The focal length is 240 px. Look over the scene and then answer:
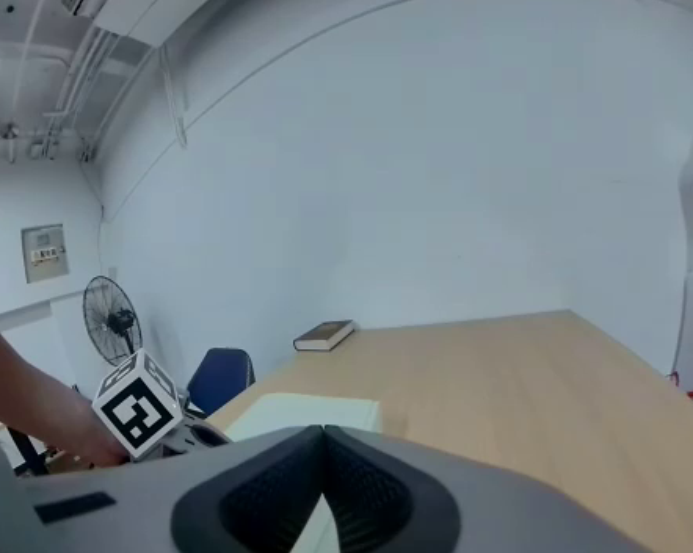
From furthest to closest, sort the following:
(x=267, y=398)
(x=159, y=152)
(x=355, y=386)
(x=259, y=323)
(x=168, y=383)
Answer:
1. (x=159, y=152)
2. (x=259, y=323)
3. (x=355, y=386)
4. (x=267, y=398)
5. (x=168, y=383)

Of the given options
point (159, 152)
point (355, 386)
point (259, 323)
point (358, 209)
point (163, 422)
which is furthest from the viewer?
point (159, 152)

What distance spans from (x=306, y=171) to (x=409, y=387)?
920mm

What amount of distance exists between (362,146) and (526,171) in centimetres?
59.4

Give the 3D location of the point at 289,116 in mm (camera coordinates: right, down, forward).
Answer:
(-246, -738, 987)

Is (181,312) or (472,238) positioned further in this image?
(181,312)

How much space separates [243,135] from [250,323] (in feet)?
3.261

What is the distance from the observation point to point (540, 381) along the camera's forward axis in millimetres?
368

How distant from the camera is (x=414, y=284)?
0.889 meters

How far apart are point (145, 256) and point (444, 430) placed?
2212 mm

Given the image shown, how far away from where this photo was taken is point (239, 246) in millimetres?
1173

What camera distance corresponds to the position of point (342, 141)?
921 millimetres

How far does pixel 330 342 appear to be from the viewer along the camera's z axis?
814mm

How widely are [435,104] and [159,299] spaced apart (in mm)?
2116

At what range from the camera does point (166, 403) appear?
6.27 inches

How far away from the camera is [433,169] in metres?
0.817

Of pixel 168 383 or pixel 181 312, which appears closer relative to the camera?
pixel 168 383

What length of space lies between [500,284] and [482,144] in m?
0.491

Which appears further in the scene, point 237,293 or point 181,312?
point 181,312

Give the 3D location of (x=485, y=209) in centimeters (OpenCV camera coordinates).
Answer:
(47.8, -24.3, 77.0)

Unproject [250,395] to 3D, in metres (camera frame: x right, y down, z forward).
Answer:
(-0.262, 0.321, 0.560)

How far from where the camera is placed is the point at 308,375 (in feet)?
2.081

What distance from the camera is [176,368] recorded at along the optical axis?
5.305ft
